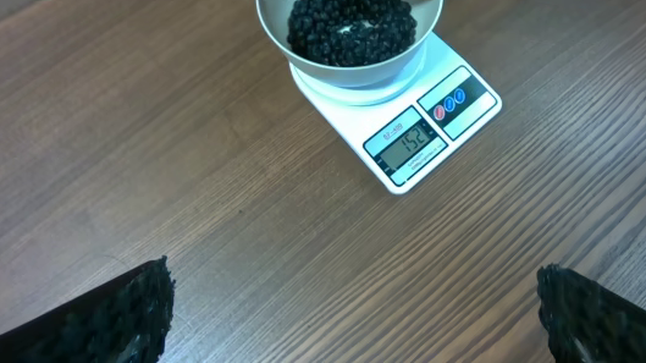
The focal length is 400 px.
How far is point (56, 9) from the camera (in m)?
0.477
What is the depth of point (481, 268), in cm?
36.7
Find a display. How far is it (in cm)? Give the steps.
Pixel: (414, 138)
Edges: (387, 163), (424, 131)
Apparent span = √((424 - 387)² + (163 - 131)²) = 49 px
Real span ≈ 4.9 cm
Depth = focal length × real span / apparent span = 400 × 4.9 / 49 = 40.0 cm
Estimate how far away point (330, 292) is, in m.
0.360
